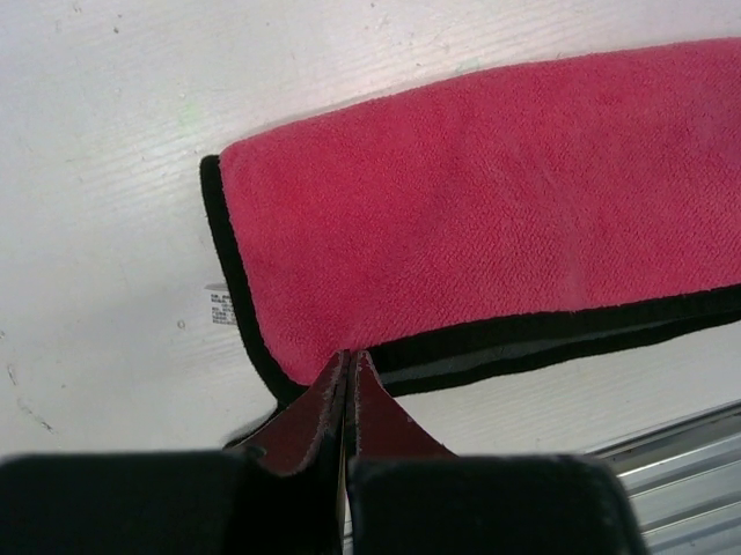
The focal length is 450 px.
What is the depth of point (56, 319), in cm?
23.4
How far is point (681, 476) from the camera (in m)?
0.278
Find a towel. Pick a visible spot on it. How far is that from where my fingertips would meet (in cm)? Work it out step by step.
Where the fingertips would meet: pixel (353, 355), depth ≈ 14.8 cm
Towel: pixel (500, 220), depth ≈ 18.1 cm
Forward = object depth - fingertip depth = 18.1 - 14.8 = 3.3 cm
Right of the fingertips ≈ 5.7 cm
Down from the fingertips ≈ -4.9 cm
Straight-line distance = sqrt(forward^2 + right^2 + down^2) = sqrt(3.3^2 + 5.7^2 + (-4.9)^2) = 8.2 cm
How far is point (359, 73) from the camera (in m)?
0.218
